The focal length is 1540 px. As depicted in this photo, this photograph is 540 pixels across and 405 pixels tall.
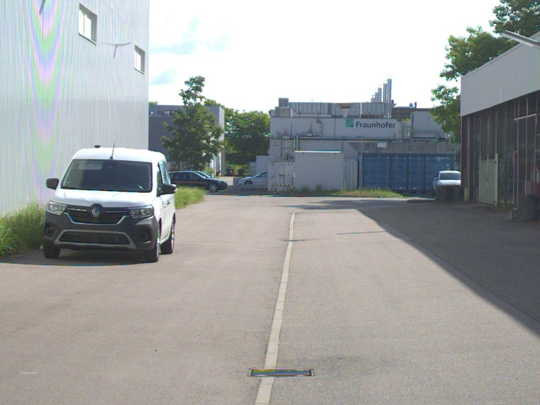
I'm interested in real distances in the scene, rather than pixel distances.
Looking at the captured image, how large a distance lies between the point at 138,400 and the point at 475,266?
1381 cm

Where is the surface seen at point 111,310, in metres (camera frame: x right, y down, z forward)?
(-1.69, 1.14, 16.54)

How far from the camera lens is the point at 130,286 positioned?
19.7 metres

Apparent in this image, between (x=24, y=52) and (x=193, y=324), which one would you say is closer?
(x=193, y=324)

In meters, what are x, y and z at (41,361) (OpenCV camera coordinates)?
(-1.82, 1.25, 12.31)

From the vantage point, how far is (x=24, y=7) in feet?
122

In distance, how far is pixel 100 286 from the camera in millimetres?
19498

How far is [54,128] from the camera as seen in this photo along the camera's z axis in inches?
1644

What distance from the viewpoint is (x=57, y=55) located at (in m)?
42.1

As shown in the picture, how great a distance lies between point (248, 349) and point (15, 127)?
23552 mm

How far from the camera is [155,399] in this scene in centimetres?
1045

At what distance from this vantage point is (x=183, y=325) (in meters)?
15.5

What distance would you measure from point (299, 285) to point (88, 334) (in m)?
6.92

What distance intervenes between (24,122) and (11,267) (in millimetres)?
15818

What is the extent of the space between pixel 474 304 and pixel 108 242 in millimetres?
8050

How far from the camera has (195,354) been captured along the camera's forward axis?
1315cm

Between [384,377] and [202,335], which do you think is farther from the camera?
[202,335]

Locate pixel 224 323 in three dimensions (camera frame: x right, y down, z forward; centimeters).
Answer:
(-46, 122, 1564)

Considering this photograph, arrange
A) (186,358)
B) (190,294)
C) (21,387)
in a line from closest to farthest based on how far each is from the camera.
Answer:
(21,387) < (186,358) < (190,294)

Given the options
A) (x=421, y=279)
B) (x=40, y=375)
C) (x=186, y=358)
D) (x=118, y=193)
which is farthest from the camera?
(x=118, y=193)

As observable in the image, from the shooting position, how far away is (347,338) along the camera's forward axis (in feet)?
47.5

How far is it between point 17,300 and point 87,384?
6.24 meters

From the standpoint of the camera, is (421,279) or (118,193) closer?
(421,279)
